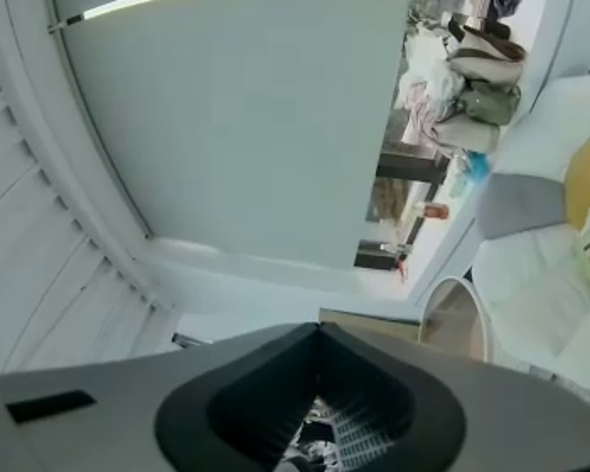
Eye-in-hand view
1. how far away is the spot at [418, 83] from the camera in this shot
1063mm
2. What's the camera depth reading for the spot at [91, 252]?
1981mm
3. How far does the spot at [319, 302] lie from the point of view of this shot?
2057mm
